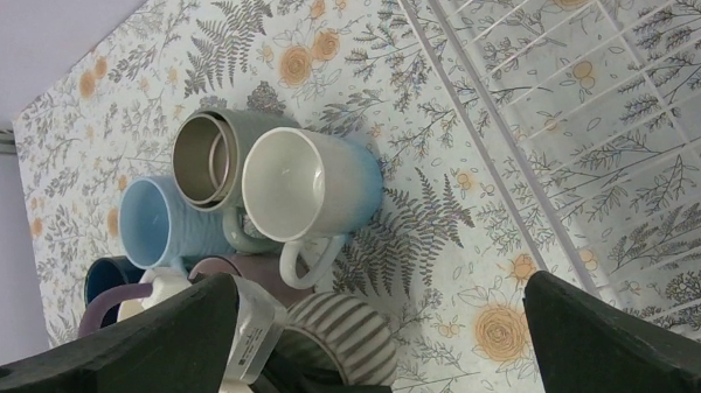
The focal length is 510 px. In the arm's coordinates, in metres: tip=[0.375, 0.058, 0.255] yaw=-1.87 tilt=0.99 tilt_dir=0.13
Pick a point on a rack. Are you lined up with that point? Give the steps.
Rack: pixel (656, 63)
Spot straight below the gripper: (574, 242)
Gap right in the image ≈ 0.053 m
Gap up in the image ≈ 0.118 m
Image right, in the arm's axes = (cos(yaw), sin(yaw)) = (cos(-1.87), sin(-1.87)) = (-0.295, -0.956)
Image up, in the arm's axes = (-sin(yaw), cos(yaw)) = (0.956, -0.295)
Move = gap right × image right + gap up × image up = 0.053 × (-0.295, -0.956) + 0.118 × (0.956, -0.295) = (0.097, -0.085) m
Target = tip + move = (0.375, 0.058) + (0.097, -0.085) = (0.472, -0.027) m
Length of the move = √(0.097² + (-0.085)²) = 0.129 m
Lined up (within 0.02 m)? 0.129 ≥ 0.02, so no
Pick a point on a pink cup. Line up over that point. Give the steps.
Pink cup: pixel (256, 267)
Spot straight below the gripper: (574, 242)
Gap right in the image ≈ -0.249 m
Gap up in the image ≈ -0.023 m
Image right, in the arm's axes = (cos(yaw), sin(yaw)) = (cos(-1.87), sin(-1.87)) = (-0.295, -0.956)
Image up, in the arm's axes = (-sin(yaw), cos(yaw)) = (0.956, -0.295)
Move = gap right × image right + gap up × image up = -0.249 × (-0.295, -0.956) + (-0.023) × (0.956, -0.295) = (0.051, 0.245) m
Target = tip + move = (0.375, 0.058) + (0.051, 0.245) = (0.426, 0.303) m
Length of the move = √(0.051² + 0.245²) = 0.250 m
Lined up already (within 0.02 m)? 0.250 ≥ 0.02, so no
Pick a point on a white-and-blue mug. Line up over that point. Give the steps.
White-and-blue mug: pixel (169, 233)
Spot straight below the gripper: (574, 242)
Gap right in the image ≈ -0.342 m
Gap up in the image ≈ 0.005 m
Image right, in the arm's axes = (cos(yaw), sin(yaw)) = (cos(-1.87), sin(-1.87)) = (-0.295, -0.956)
Image up, in the arm's axes = (-sin(yaw), cos(yaw)) = (0.956, -0.295)
Move = gap right × image right + gap up × image up = -0.342 × (-0.295, -0.956) + 0.005 × (0.956, -0.295) = (0.106, 0.325) m
Target = tip + move = (0.375, 0.058) + (0.106, 0.325) = (0.481, 0.383) m
Length of the move = √(0.106² + 0.325²) = 0.342 m
Lined up already (within 0.02 m)? 0.342 ≥ 0.02, so no
